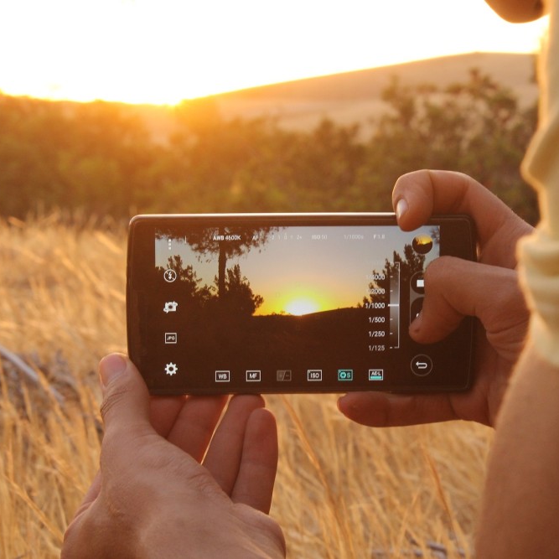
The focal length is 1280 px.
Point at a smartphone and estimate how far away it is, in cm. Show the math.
Location: (290, 303)
Opposite edges: (126, 298), (471, 321)
Size in the image = √((471 − 126)² + (321 − 298)²) = 346 px
Actual size ≈ 14.8 cm
Depth = focal length × actual size ÷ size in the image = 1280 × 14.8 ÷ 346 = 54.8 cm
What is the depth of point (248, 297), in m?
0.549
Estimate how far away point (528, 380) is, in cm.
33.9
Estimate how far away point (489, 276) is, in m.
0.520
